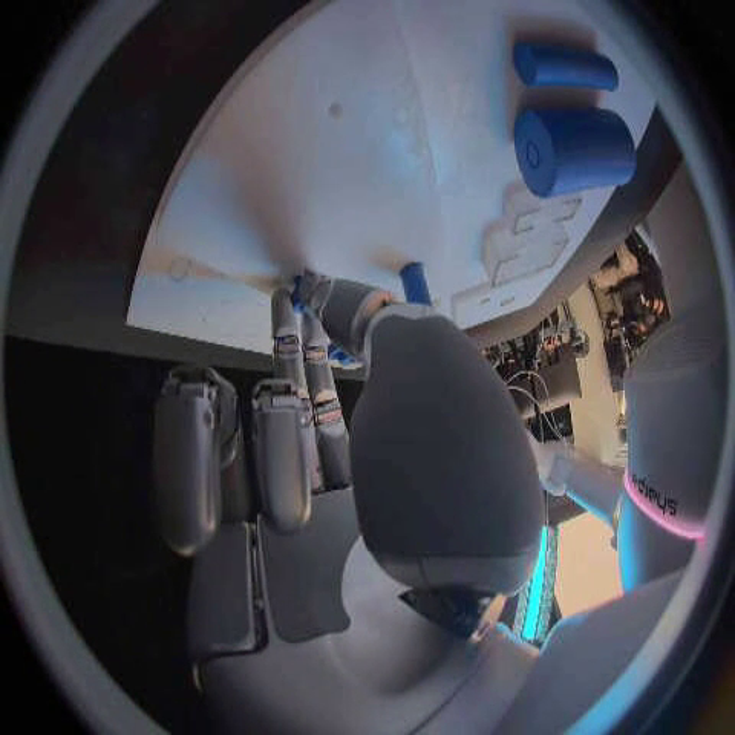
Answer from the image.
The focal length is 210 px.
Query: How far off is the spot at 219,323 from whoever took this picture (centimetres)? Just the number.
Result: 15.8
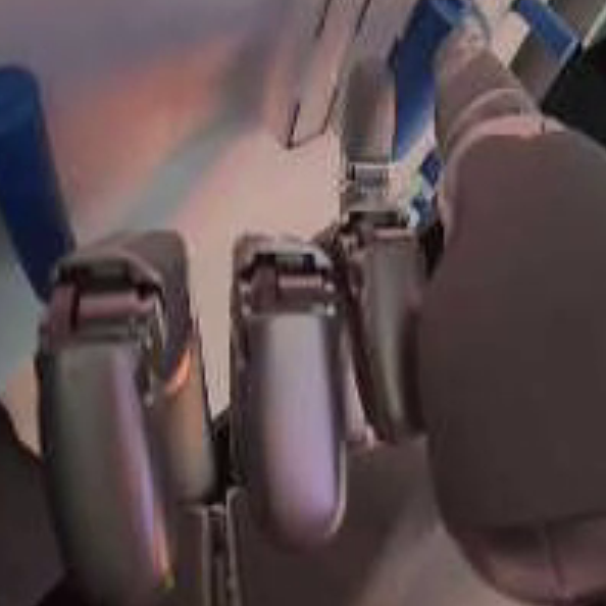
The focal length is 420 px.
Query: How far off is the spot at 393,38 from whoever took this picture (centimetres)? Just the number.
Result: 12.5
